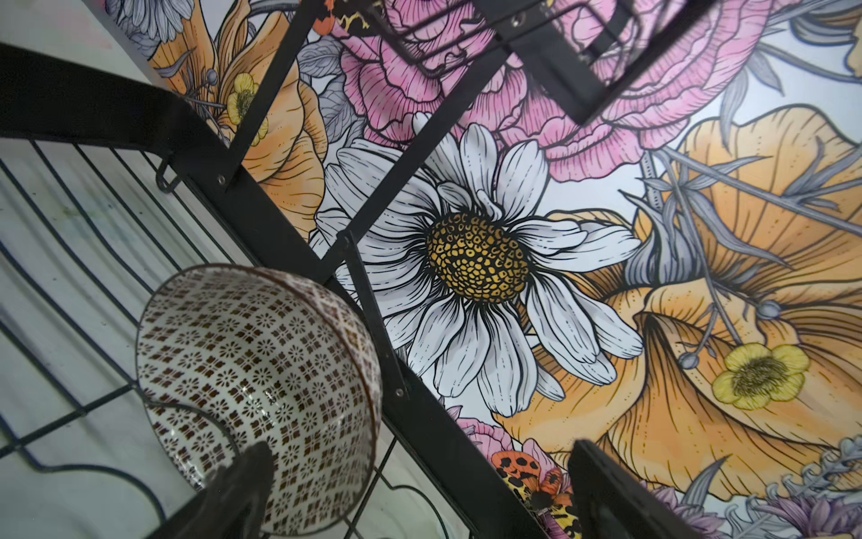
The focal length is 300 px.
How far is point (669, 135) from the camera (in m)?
0.23
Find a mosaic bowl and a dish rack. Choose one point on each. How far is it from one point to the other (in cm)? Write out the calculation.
Mosaic bowl: pixel (256, 349), depth ~ 17.3 cm
Dish rack: pixel (130, 131), depth ~ 20.6 cm
Gap in the image plane ~ 16.8 cm
Depth gap = 20.6 - 17.3 = 3.3 cm
Distance = sqrt(gap in the image plane**2 + depth gap**2) = sqrt(16.8**2 + 3.3**2) = 17.1 cm
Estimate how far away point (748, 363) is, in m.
0.25
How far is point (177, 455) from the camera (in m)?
0.14
